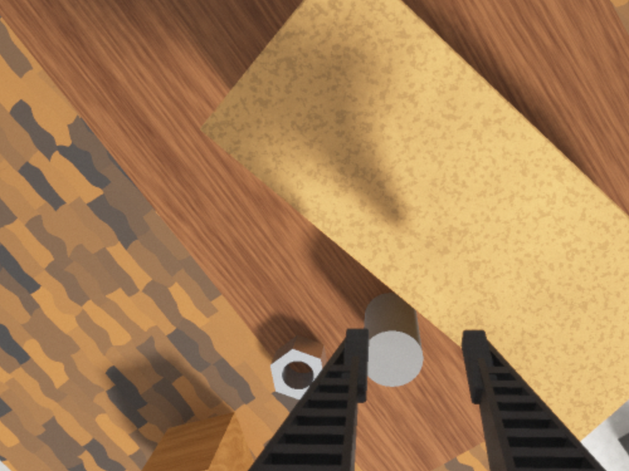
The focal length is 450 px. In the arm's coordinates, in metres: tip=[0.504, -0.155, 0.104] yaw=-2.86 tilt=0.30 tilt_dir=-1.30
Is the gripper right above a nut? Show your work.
Nut: at (291, 377)
Going straight down, the gripper lands at: (409, 295)
Offset right in the picture ≈ -0.057 m
Offset up in the picture ≈ -0.074 m
Picture right, in the arm's axes = (cos(yaw), sin(yaw)) = (cos(-2.86), sin(-2.86)) = (-0.961, -0.278)
Picture up, in the arm's axes = (-sin(yaw), cos(yaw)) = (0.278, -0.961)
Move = offset right × picture right + offset up × picture up = -0.057 × (-0.961, -0.278) + (-0.074) × (0.278, -0.961) = (0.034, 0.087) m
Goal = tip + move = (0.504, -0.155) + (0.034, 0.087) = (0.538, -0.068) m
Distance to move = √(0.034² + 0.087²) = 0.093 m
Lined up (within 0.02 m)? 0.093 ≥ 0.02, so no
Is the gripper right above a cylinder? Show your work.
Cylinder: at (393, 341)
Going straight down, the gripper lands at: (409, 295)
Offset right in the picture ≈ -0.005 m
Offset up in the picture ≈ -0.034 m
Picture right, in the arm's axes = (cos(yaw), sin(yaw)) = (cos(-2.86), sin(-2.86)) = (-0.961, -0.278)
Picture up, in the arm's axes = (-sin(yaw), cos(yaw)) = (0.278, -0.961)
Move = offset right × picture right + offset up × picture up = -0.005 × (-0.961, -0.278) + (-0.034) × (0.278, -0.961) = (-0.005, 0.034) m
Goal = tip + move = (0.504, -0.155) + (-0.005, 0.034) = (0.499, -0.121) m
Distance to move = √((-0.005)² + 0.034²) = 0.034 m
Lined up (within 0.02 m)? 0.034 ≥ 0.02, so no
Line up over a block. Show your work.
Block: at (199, 455)
Going straight down, the gripper lands at: (409, 295)
Offset right in the picture ≈ -0.099 m
Offset up in the picture ≈ -0.104 m
Picture right, in the arm's axes = (cos(yaw), sin(yaw)) = (cos(-2.86), sin(-2.86)) = (-0.961, -0.278)
Picture up, in the arm's axes = (-sin(yaw), cos(yaw)) = (0.278, -0.961)
Move = offset right × picture right + offset up × picture up = -0.099 × (-0.961, -0.278) + (-0.104) × (0.278, -0.961) = (0.066, 0.127) m
Goal = tip + move = (0.504, -0.155) + (0.066, 0.127) = (0.570, -0.028) m
Distance to move = √(0.066² + 0.127²) = 0.143 m
Lined up to begin with (within 0.02 m)? 0.143 ≥ 0.02, so no
